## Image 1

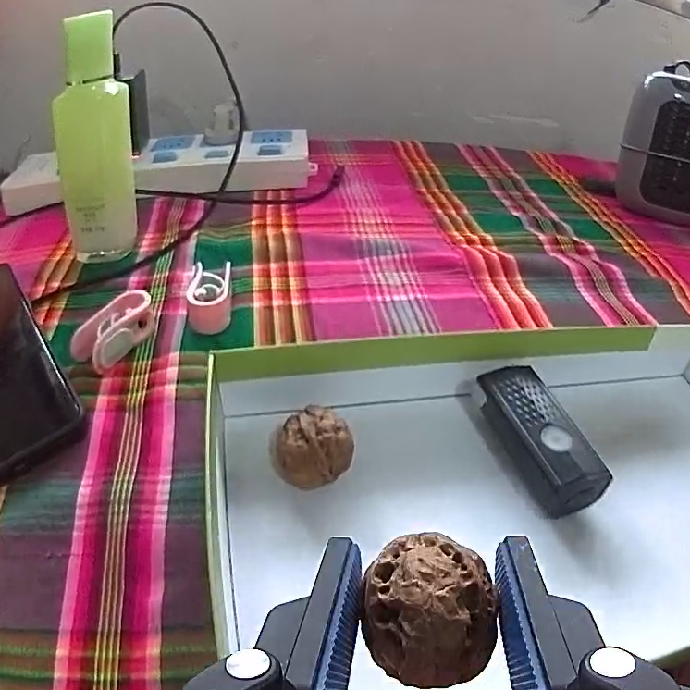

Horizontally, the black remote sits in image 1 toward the right.
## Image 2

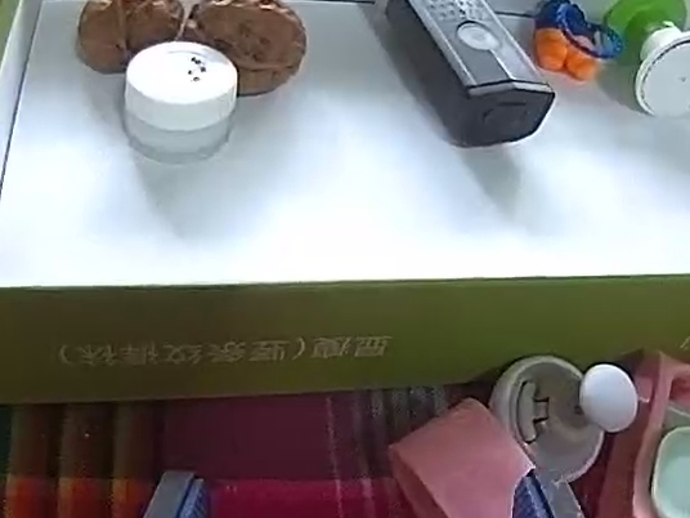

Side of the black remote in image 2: right.
